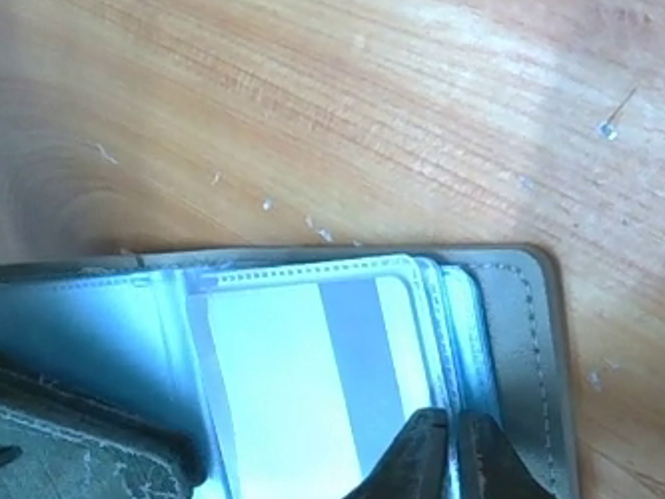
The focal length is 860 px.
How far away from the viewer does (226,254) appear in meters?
0.19

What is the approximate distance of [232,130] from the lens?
0.18 metres

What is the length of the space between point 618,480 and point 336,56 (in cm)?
8.7

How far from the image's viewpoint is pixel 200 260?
0.19 metres

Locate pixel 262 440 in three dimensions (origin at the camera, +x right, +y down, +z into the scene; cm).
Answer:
(-1.4, 4.1, 18.4)

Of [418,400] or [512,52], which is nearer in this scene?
[512,52]

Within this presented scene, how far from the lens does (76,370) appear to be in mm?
208

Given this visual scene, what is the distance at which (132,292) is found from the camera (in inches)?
7.71

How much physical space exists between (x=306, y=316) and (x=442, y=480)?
0.191 ft

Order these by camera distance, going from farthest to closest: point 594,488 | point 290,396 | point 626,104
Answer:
point 290,396 > point 594,488 > point 626,104

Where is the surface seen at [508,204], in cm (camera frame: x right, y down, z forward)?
(2.8, -0.7, 13.7)

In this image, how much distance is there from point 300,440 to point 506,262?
0.07 meters

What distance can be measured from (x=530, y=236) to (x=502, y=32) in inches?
1.24

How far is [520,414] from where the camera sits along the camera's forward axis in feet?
0.46

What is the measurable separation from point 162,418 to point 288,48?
8.9 cm

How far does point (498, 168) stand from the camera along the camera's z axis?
0.14 metres

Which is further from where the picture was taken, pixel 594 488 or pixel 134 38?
pixel 134 38

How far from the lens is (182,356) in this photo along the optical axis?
0.629 feet

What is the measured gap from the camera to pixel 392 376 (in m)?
0.16

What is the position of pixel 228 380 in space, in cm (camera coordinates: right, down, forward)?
(-2.1, 2.8, 18.5)

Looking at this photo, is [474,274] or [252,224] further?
[252,224]

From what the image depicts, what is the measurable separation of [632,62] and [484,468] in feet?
0.20

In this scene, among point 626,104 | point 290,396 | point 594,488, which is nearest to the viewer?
point 626,104
